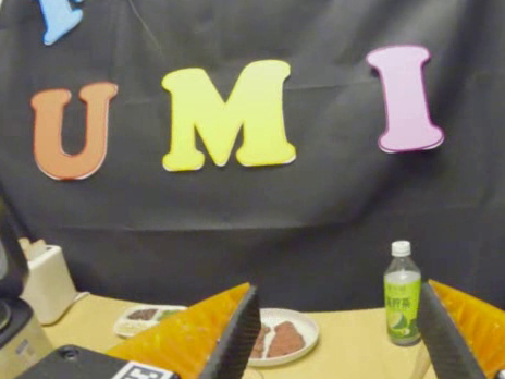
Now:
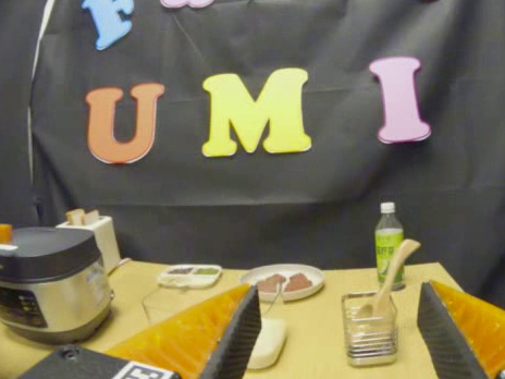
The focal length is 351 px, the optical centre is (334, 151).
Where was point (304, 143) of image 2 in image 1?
[286, 153]
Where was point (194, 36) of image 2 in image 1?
[152, 24]
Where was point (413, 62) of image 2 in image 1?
[420, 52]
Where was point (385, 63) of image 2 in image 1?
[386, 54]
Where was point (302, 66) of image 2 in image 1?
[282, 58]
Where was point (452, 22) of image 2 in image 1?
[464, 5]
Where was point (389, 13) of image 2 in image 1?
out of view
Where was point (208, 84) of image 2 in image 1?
[168, 81]
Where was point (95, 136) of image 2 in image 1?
[41, 147]
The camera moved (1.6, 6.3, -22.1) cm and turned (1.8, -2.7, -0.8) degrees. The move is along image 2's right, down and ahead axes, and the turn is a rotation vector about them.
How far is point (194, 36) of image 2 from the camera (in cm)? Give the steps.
Match in image 1: (152, 24)
Lens distortion: too large to triangulate
Depth by eye ≈ 112.6 cm
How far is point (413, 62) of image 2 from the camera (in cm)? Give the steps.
Match in image 1: (420, 52)
Lens distortion: too large to triangulate
Depth by eye ≈ 113.1 cm
